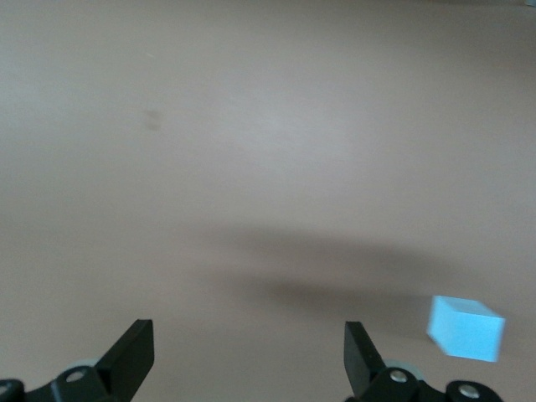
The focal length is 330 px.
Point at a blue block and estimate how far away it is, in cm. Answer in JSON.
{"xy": [466, 329], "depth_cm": 41.8}
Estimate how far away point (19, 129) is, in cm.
49.1
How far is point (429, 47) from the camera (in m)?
0.431
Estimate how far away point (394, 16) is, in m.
0.429
